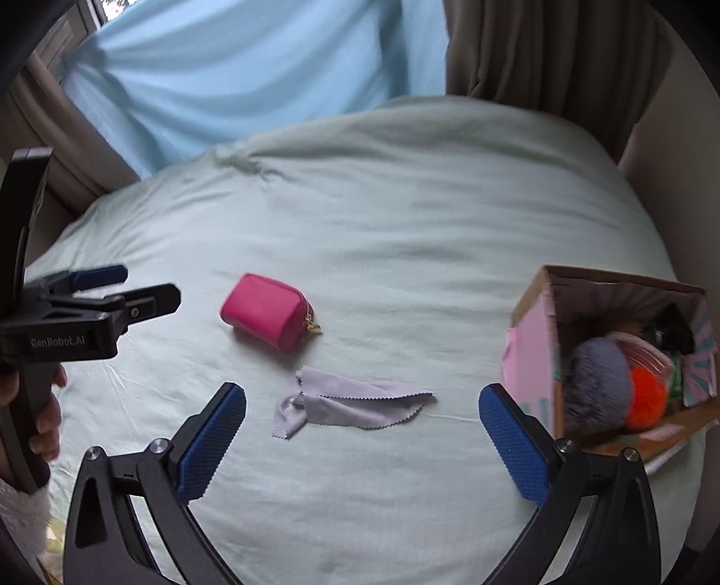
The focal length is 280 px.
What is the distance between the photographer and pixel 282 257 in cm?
33.4

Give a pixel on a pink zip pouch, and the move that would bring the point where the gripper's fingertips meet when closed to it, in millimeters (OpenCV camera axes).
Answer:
[268,312], offset (-92, -31, 134)

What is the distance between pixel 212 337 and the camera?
0.989 ft

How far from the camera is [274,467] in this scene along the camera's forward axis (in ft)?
0.76

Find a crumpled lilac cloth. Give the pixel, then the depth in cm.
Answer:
(346, 400), 24.8 cm

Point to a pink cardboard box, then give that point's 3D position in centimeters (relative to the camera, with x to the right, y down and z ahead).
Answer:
(533, 341), at (13.5, 2.8, 18.3)

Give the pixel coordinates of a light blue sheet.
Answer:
(248, 76)

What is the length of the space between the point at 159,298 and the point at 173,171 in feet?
1.99

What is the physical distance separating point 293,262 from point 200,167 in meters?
0.40

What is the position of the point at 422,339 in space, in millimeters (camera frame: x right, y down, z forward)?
(62, 32, 267)

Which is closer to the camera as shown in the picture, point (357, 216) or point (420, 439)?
point (420, 439)

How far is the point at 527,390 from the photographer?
18.3 cm

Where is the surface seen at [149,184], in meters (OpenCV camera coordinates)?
(-0.557, -0.323, 0.516)

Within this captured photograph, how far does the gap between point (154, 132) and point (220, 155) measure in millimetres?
497

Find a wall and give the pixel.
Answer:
[675, 148]

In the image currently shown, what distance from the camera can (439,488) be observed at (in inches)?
8.06

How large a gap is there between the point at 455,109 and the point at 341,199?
0.901ft

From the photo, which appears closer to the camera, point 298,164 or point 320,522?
point 320,522

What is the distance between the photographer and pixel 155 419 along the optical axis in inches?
10.32

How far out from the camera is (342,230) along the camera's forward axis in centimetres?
33.7

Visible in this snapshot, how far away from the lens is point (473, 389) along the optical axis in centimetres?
23.8

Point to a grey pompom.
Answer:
(593, 383)

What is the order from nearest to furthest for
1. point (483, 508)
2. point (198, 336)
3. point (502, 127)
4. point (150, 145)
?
point (483, 508) < point (198, 336) < point (502, 127) < point (150, 145)
